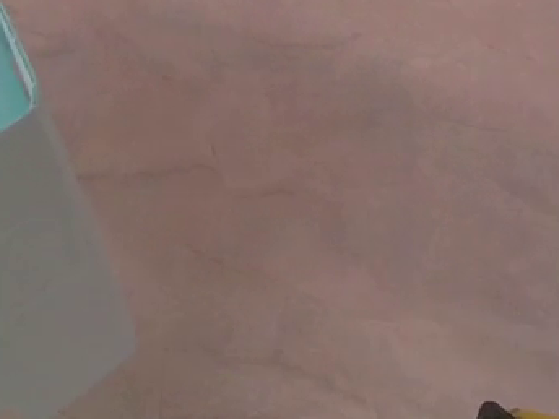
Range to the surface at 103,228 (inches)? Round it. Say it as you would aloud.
sixteen inches

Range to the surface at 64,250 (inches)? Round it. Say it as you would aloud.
six inches

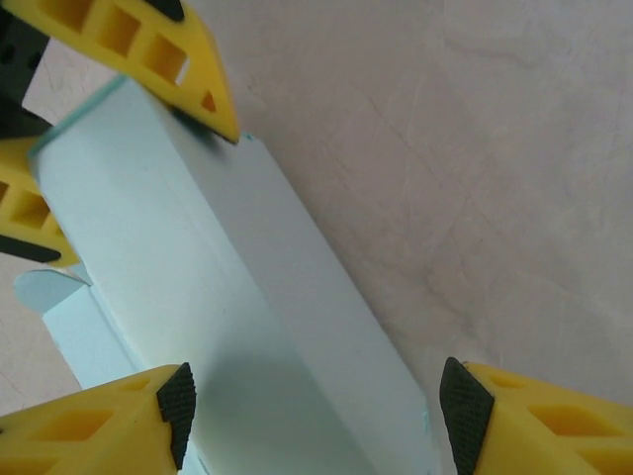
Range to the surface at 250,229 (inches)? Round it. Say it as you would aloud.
four inches

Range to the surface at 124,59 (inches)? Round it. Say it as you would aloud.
four inches

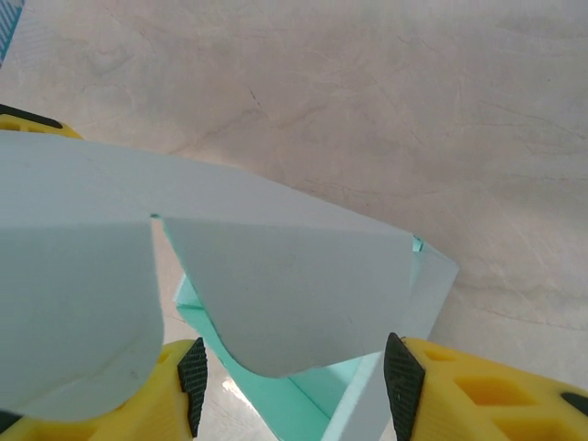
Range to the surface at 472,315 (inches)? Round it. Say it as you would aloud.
eight inches

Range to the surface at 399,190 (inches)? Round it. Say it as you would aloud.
nine inches

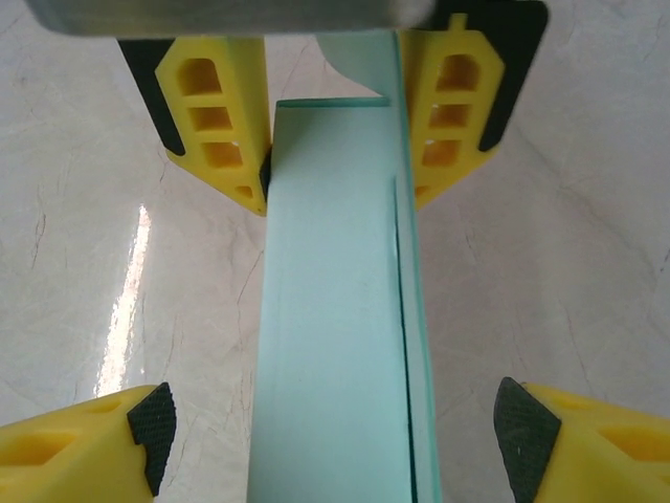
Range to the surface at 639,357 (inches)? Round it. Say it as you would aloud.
eight inches

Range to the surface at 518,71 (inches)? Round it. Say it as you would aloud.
four inches

